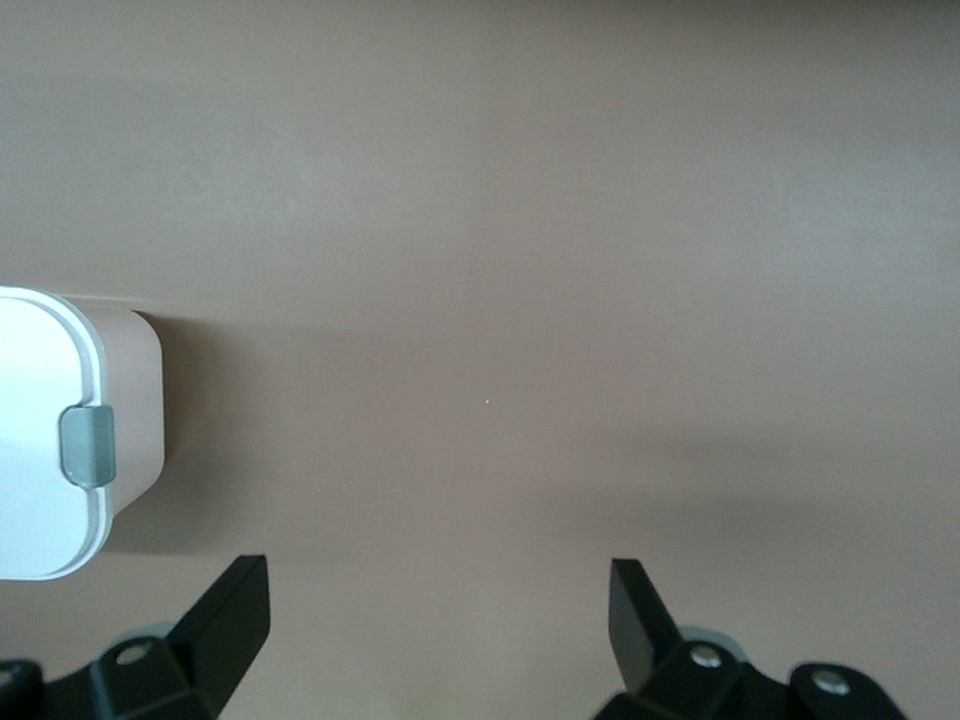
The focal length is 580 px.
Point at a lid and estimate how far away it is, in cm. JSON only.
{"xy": [57, 456], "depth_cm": 45.2}
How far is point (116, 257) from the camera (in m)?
0.577
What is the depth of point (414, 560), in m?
0.621
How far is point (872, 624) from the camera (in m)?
0.631
